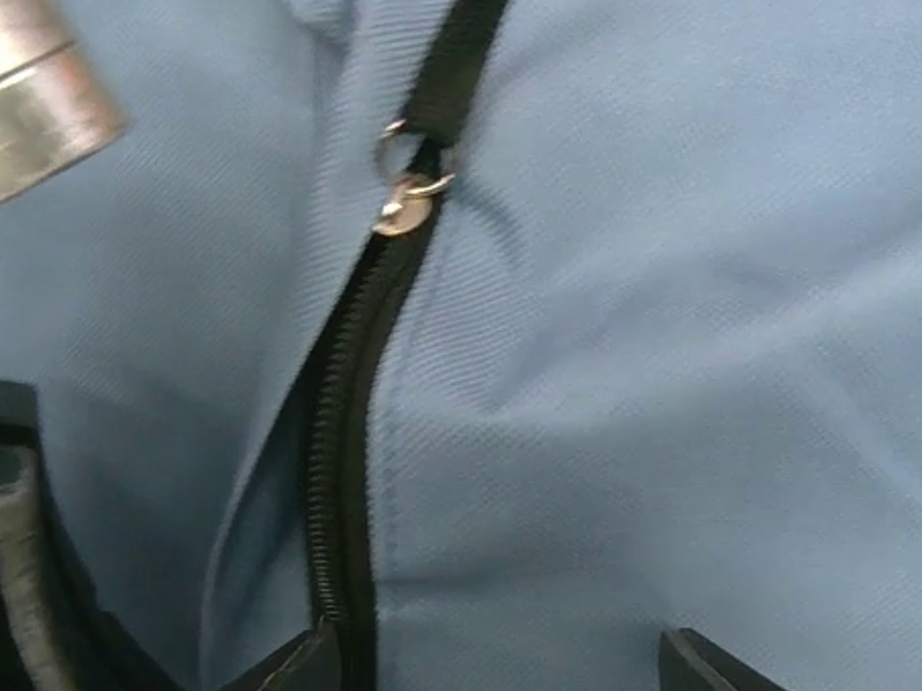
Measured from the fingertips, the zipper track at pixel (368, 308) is 6.0 centimetres away.
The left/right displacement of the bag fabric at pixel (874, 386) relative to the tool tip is 6.4 centimetres to the right.
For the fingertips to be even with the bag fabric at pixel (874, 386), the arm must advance 3.1 centimetres.
